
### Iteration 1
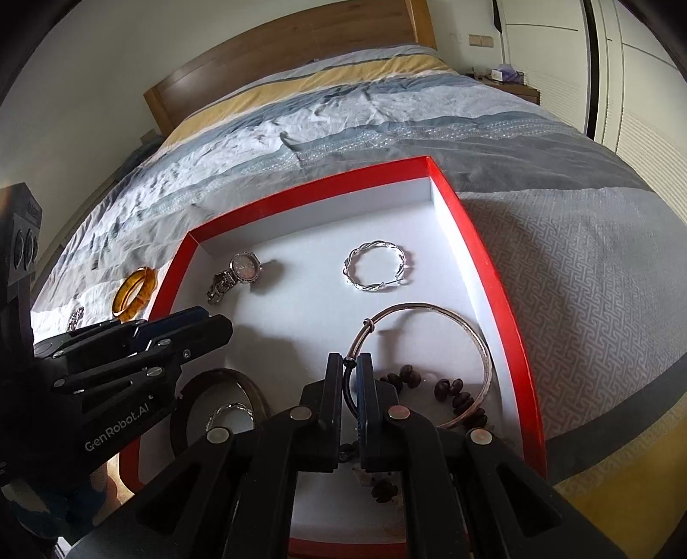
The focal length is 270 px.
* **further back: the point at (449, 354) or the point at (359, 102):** the point at (359, 102)
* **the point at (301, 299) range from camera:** 16.6 cm

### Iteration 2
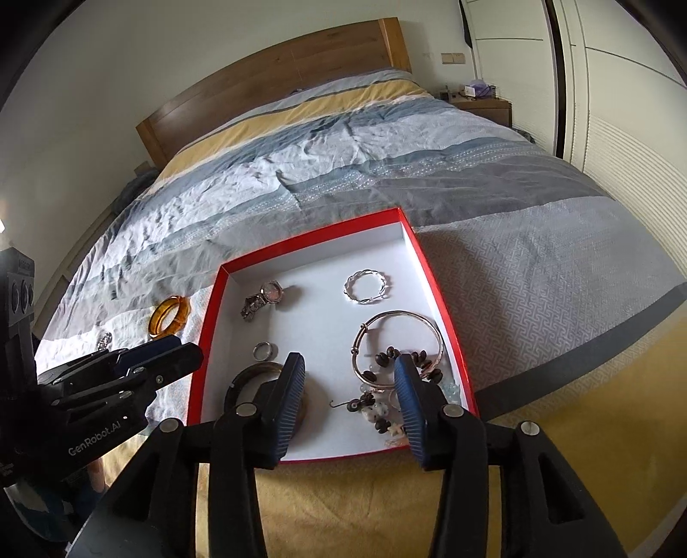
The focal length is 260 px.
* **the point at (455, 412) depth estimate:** 7.2 cm
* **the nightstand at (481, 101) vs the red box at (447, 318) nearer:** the red box
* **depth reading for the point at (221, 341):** 23.6 cm
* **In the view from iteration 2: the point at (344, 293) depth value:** 24.6 cm
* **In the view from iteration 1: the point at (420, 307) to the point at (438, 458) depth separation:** 8.4 cm

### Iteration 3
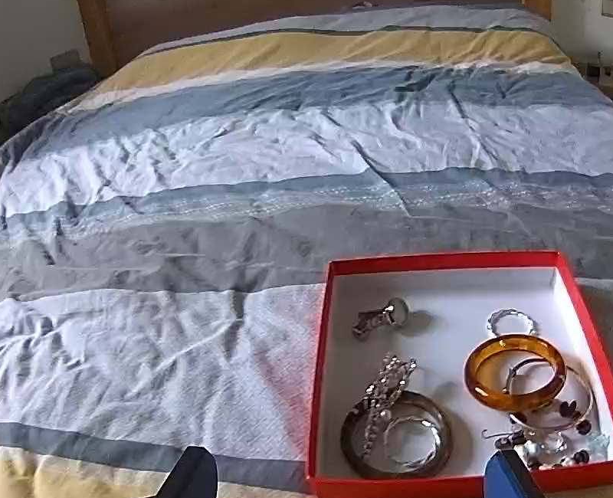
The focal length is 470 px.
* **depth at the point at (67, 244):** 62.3 cm
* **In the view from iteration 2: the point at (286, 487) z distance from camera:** 14.7 cm
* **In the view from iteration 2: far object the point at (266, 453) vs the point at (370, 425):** the point at (370, 425)
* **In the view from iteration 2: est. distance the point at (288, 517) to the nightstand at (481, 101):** 170.9 cm
